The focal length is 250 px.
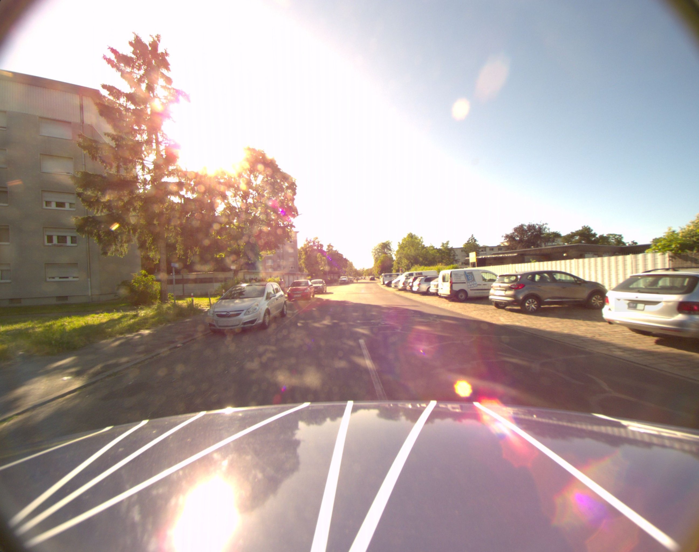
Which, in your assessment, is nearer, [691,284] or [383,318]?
[691,284]

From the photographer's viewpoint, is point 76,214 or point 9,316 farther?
point 76,214

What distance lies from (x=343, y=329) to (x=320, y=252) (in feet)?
190

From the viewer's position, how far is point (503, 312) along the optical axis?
1028 cm

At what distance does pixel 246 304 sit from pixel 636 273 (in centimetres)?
1550

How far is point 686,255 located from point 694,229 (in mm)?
1548

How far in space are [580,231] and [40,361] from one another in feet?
297

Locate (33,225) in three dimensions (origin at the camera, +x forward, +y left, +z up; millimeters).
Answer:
(17570, 22701, 3835)

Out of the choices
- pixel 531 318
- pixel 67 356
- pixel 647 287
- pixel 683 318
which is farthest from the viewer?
pixel 531 318

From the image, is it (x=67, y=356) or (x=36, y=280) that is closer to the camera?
(x=67, y=356)

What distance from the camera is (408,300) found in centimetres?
1679

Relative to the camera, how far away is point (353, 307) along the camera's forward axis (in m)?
13.3

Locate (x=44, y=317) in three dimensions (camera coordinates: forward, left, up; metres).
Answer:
(12.32, 15.37, -1.96)

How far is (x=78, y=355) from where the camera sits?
580 centimetres

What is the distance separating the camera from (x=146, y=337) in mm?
7447

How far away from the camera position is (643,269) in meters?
10.1

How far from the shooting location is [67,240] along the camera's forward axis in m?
18.5

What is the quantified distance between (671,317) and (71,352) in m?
12.4

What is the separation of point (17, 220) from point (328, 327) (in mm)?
25082

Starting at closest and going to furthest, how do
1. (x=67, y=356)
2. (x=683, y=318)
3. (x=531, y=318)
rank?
(x=683, y=318), (x=67, y=356), (x=531, y=318)

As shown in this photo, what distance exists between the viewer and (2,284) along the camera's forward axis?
16895 millimetres

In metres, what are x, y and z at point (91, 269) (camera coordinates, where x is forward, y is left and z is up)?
(18.89, 19.94, 0.71)

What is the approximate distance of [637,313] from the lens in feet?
16.2
